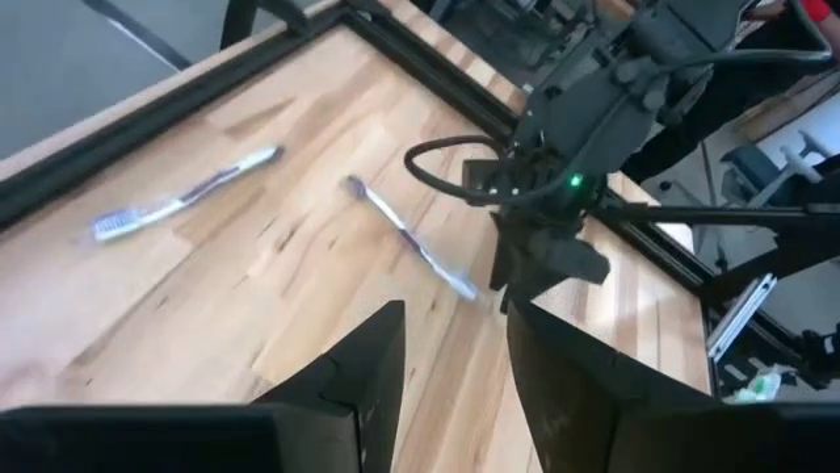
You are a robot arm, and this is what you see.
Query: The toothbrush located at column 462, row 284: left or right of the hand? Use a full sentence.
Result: With respect to the fingers, the toothbrush located at column 462, row 284 is located on the right.
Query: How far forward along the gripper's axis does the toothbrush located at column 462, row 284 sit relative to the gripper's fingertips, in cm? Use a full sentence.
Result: Projected onto the approach axis, the distance from the fingertips to the toothbrush located at column 462, row 284 comes to 32 centimeters.
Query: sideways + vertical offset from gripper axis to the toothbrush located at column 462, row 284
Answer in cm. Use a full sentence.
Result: To line the gripper up with the toothbrush located at column 462, row 284 in its own frame, it should move 3 centimeters right and 15 centimeters down.
